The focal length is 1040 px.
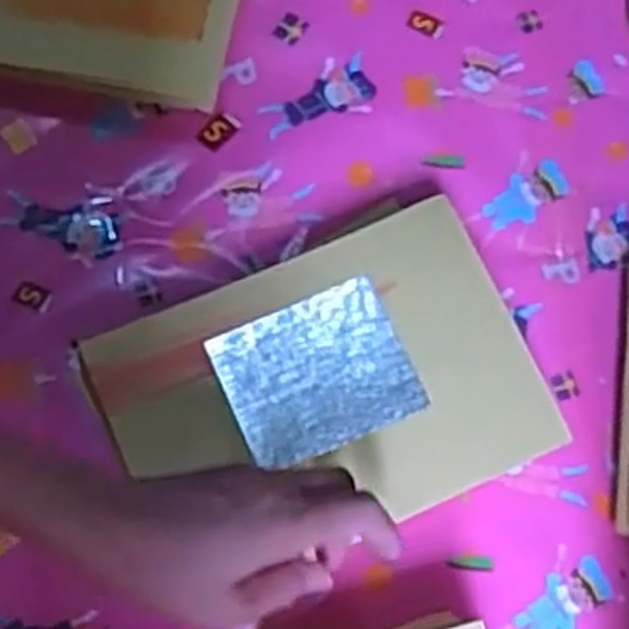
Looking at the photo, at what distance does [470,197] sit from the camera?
66.0cm

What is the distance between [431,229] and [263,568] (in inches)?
9.48

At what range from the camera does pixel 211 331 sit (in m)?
0.586

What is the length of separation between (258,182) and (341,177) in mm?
52

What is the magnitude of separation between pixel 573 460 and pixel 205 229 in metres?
0.261

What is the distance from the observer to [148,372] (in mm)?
577

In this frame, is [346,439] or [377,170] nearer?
[346,439]

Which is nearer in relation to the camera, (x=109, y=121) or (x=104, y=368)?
(x=104, y=368)

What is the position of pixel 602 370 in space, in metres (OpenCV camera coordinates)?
(0.174, 0.034, 0.642)

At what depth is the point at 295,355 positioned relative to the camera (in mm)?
589

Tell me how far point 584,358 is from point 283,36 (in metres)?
0.280

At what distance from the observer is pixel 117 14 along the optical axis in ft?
2.102

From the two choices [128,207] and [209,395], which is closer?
[209,395]

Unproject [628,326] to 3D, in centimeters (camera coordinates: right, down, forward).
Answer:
(19.0, 0.7, 64.5)

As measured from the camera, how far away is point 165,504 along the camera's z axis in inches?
17.20

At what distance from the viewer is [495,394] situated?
0.591 metres

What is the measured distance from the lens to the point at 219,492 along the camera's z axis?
1.480 ft

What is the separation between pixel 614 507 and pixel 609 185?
0.204 meters

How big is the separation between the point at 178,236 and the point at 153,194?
34 mm

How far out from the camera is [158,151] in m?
0.655

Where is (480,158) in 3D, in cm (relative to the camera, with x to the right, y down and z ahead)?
(10.4, -9.8, 66.7)
